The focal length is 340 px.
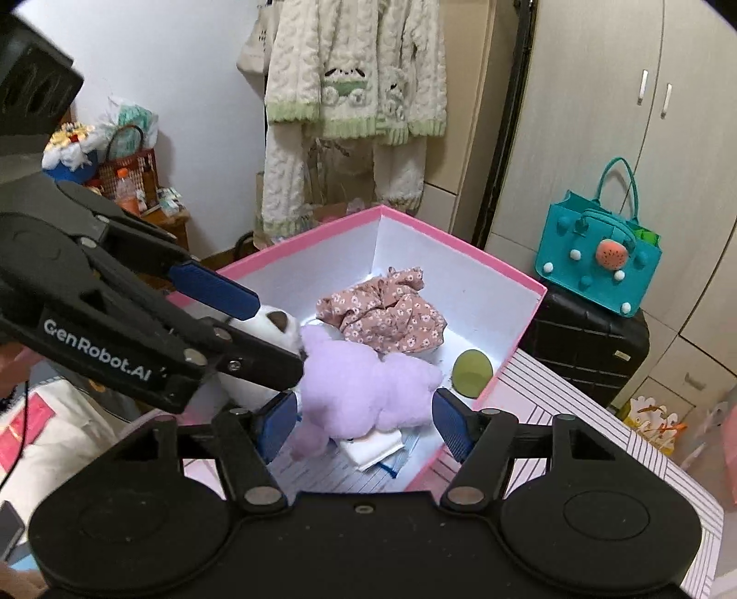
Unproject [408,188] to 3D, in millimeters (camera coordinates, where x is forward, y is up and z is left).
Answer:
(1132, 458, -161)

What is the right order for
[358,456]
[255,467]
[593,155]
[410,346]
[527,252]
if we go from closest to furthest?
[255,467] < [358,456] < [410,346] < [593,155] < [527,252]

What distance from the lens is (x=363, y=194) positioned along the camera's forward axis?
1.26m

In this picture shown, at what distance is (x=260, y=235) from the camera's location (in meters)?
1.39

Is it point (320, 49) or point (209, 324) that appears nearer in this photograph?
point (209, 324)

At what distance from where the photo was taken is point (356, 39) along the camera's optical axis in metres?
0.64

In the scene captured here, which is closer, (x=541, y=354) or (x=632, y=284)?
(x=632, y=284)

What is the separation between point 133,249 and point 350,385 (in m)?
0.16

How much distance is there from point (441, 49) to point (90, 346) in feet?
3.62

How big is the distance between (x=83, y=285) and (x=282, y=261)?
232 mm

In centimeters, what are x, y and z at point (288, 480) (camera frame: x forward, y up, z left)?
(23.9, -12.3, 5.7)

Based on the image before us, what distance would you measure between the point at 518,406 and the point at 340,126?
769 millimetres

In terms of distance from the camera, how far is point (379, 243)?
1.319 feet

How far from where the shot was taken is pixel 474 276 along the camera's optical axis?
0.33m

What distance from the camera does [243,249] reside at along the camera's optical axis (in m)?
1.53

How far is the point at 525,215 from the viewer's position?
2.904 feet

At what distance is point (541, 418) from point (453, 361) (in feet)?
0.37

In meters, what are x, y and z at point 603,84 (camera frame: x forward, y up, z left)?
(0.548, 0.599, -0.611)

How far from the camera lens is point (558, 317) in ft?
2.44

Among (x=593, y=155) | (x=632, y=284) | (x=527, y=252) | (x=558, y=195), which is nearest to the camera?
(x=632, y=284)

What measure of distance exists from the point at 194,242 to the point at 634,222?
161.0cm

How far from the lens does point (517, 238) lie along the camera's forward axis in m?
0.93

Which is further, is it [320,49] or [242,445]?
[320,49]
